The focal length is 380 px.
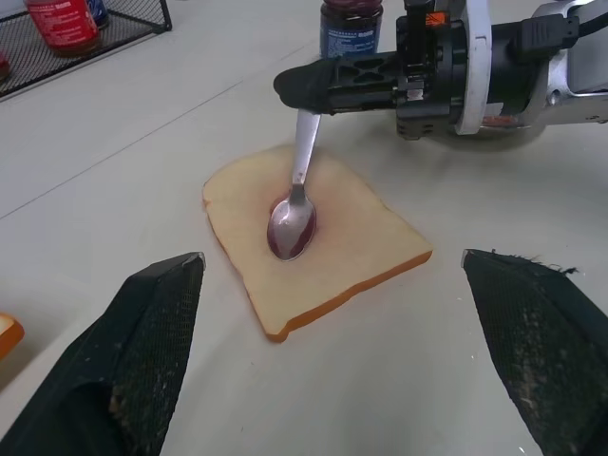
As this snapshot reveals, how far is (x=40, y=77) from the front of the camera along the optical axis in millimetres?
367

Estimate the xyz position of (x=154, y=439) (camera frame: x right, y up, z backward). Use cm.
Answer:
(-2.7, -3.8, -6.8)

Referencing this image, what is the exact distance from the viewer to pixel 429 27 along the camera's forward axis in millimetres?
194

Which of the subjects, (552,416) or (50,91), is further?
(50,91)

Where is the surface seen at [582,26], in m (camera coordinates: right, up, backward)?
(0.137, 0.101, -0.180)

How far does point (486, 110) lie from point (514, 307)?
0.170 metres

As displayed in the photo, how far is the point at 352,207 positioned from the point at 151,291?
18.6cm

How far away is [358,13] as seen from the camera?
32.3 centimetres

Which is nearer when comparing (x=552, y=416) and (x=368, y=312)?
(x=552, y=416)

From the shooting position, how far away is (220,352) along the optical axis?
0.186m

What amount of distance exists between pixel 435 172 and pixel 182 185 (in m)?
0.185

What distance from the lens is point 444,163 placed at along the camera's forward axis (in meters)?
0.284

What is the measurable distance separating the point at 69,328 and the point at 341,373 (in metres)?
0.144

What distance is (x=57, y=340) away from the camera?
0.628 feet

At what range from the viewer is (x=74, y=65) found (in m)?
0.388

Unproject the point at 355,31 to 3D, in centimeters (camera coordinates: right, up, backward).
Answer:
(4.7, 18.0, -33.4)

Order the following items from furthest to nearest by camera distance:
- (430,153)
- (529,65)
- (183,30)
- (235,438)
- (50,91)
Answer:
1. (183,30)
2. (50,91)
3. (430,153)
4. (529,65)
5. (235,438)

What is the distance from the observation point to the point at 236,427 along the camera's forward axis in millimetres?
163

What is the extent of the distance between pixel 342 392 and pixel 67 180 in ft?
0.805

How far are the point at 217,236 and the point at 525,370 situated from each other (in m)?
0.189

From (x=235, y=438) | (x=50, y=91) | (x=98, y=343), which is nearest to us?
(x=98, y=343)

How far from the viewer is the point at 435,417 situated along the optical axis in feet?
0.527

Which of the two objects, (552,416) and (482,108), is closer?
(552,416)
